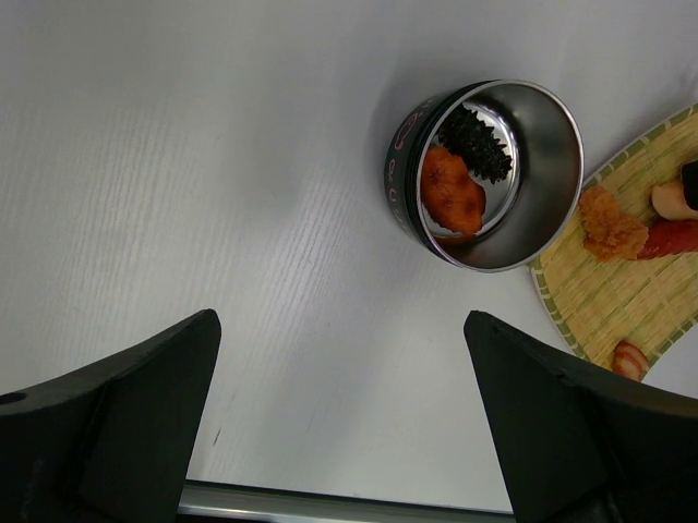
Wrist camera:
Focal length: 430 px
<question>How far away does point (597, 157) sit from the point where this was shot? [inches]</question>
<answer>13.7</answer>
<question>How do point (497, 353) and the lunch box at (513, 234) compare, which is closer to the camera?</question>
<answer>point (497, 353)</answer>
<question>What's the distance to point (184, 122) from the camera position? [inches]</question>
<answer>10.3</answer>
<question>Could you check if point (133, 250) is closer to the camera than 7 in? (Y/N)</question>
<answer>N</answer>
<question>Please tell me the depth of point (314, 148) as seen from the camera. [inches]</question>
<answer>11.3</answer>
<question>Which is nearer to us in this shot, point (618, 427) or point (159, 428)?</question>
<answer>point (618, 427)</answer>
<question>Point (618, 427) and the lunch box at (513, 234): distance? [inches]</question>
<answer>10.3</answer>
<question>I'm wondering how far point (597, 157) is from point (314, 148). [inches]</question>
<answer>9.3</answer>
